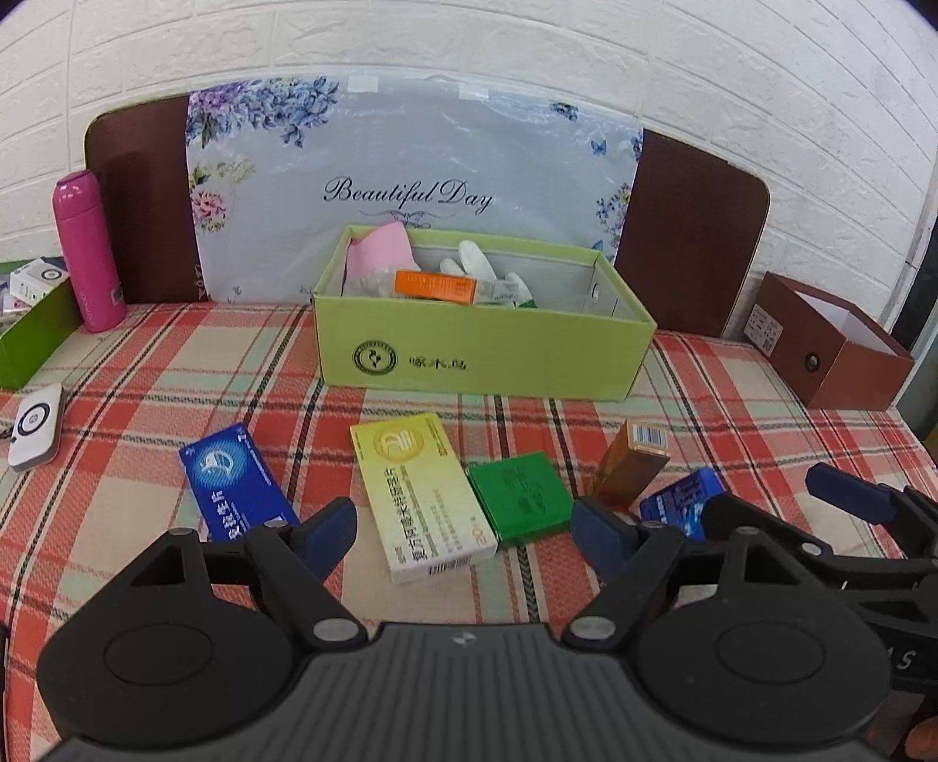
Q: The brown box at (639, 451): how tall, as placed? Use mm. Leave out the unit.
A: 76
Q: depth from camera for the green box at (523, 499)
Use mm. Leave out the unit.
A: 273
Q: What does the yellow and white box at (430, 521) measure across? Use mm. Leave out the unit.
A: 63
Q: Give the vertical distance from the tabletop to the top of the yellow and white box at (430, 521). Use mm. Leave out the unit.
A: 20
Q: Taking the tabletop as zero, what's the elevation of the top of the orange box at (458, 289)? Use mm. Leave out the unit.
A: 103
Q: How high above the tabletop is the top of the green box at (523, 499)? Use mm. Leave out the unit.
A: 20
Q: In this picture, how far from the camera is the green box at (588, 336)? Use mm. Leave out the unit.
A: 335
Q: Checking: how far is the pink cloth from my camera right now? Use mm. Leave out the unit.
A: 406
